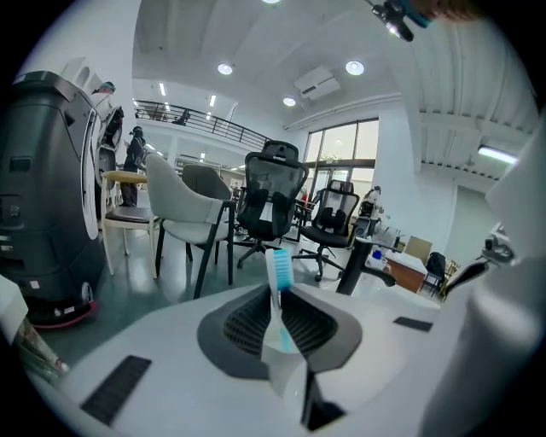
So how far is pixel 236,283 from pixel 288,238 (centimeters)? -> It's about 149.4 cm.
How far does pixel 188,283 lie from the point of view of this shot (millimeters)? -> The camera is 758 mm from pixel 188,283.
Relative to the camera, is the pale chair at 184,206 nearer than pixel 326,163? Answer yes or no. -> yes
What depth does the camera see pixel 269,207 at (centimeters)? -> Pixel 269,207 sits about 104.6 cm away.
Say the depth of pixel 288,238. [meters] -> Around 2.288 m.
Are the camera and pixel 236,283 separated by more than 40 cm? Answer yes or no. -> yes
